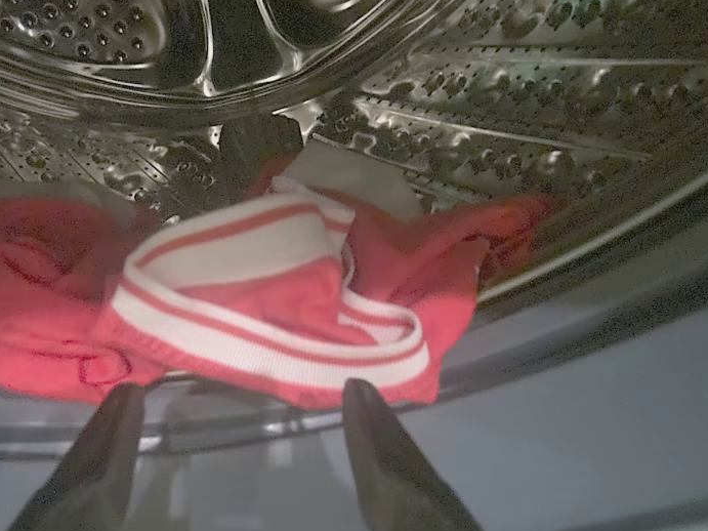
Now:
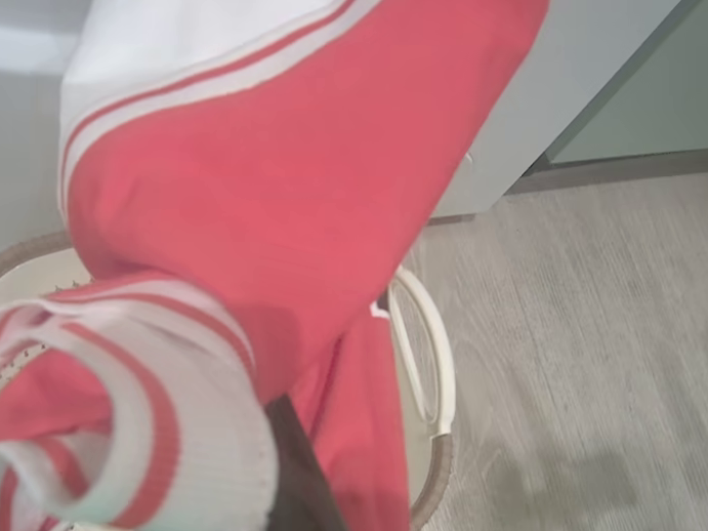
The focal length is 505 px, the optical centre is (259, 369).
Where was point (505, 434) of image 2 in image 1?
out of view
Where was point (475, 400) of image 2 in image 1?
out of view
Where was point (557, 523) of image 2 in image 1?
out of view
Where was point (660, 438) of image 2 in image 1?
out of view
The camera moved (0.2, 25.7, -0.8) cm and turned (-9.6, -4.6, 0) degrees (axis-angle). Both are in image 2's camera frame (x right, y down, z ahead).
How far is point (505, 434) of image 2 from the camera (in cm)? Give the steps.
In image 1: out of view, so can't triangulate
Estimated depth ≈ 49.1 cm
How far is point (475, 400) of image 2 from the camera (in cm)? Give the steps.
In image 1: out of view, so can't triangulate
Estimated depth ≈ 49.9 cm
